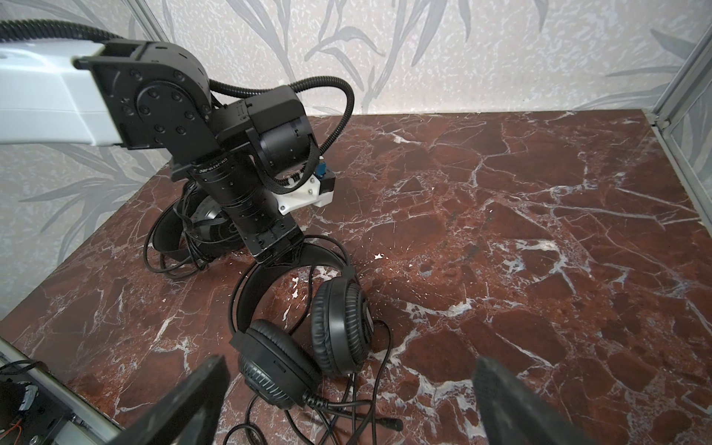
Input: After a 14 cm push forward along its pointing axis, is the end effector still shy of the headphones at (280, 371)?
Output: nope
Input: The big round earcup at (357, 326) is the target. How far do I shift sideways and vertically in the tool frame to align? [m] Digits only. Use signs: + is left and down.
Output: [-0.013, 0.109]
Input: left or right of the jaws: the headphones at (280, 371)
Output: left
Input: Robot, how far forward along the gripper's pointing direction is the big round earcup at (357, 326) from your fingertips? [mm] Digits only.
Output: 117
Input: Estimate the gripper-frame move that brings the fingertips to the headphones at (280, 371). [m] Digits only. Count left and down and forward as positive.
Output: [0.062, 0.143, 0.097]
